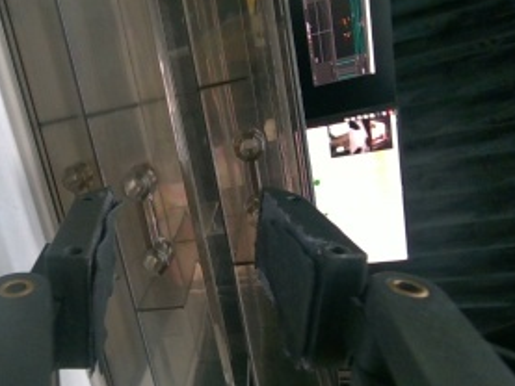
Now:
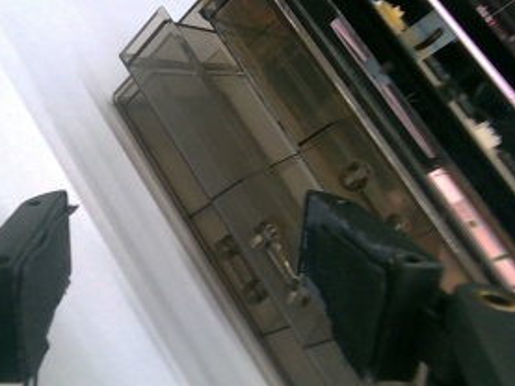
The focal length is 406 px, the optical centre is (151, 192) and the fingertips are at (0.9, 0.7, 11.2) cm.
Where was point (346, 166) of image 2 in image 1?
[243, 132]
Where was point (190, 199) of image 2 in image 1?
[50, 103]
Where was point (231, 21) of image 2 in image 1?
out of view
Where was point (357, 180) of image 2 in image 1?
[251, 151]
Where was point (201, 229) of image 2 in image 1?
[49, 144]
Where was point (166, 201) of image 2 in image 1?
[14, 93]
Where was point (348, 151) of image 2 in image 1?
[246, 117]
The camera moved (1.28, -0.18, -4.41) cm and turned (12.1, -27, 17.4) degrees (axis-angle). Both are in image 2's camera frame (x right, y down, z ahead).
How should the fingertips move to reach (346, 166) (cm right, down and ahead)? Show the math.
Same point in image 1: (243, 132)
Lens distortion: small
Corrected for the turn = (243, 132) rotated by (-12.1, 27, -17.4) degrees = (465, 150)
Parallax in x = 465 - 346 = 119 px
Pixels from centre = 465 - 151 = 314 px
Depth = (focal length * move right - pixels from centre * move ahead) / parallax = (406 * 1.28 - 314 * (-4.41)) / 119 = (519.68 - (-1384.74)) / 119 = 1904.42 / 119 = 16.0 cm
Right of the camera = (x - centre x) * depth / focal length = (346 - 151) * 16.0 / 406 = 7.7 cm
Down from the camera = (y - centre y) * depth / focal length = (166 - 192) * 16.0 / 406 = -1.0 cm
From the fingertips = (right, down, depth) - fingertips = (7.7, -1.0, 16.0) - (0.9, 0.7, 11.2) = (6.8, -1.7, 4.8) cm
Is that point where the fingertips would close? no
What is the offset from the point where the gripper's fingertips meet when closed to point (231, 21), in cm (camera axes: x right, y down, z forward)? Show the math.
Same point in image 1: out of view, so can't triangulate
Depth by eye: about 18.2 cm
Right of the camera = (x - centre x) * depth / focal length = (231 - 151) * 18.2 / 406 = 3.6 cm
Down from the camera = (y - centre y) * depth / focal length = (21 - 192) * 18.2 / 406 = -7.7 cm
From the fingertips = (right, down, depth) - fingertips = (3.6, -7.7, 18.2) - (0.9, 0.7, 11.2) = (2.7, -8.4, 7.0) cm
Is that point where the fingertips would close? no
